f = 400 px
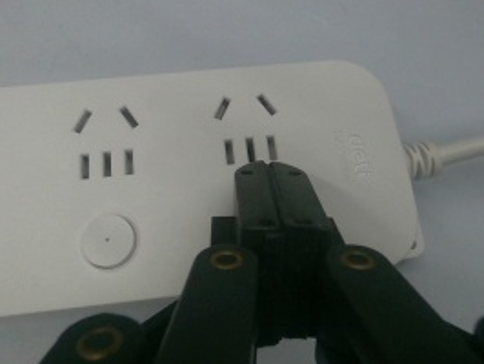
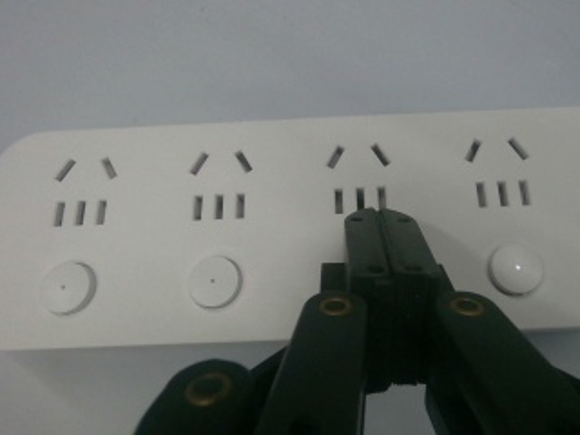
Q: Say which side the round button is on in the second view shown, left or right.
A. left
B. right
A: B
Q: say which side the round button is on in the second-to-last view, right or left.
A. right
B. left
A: B
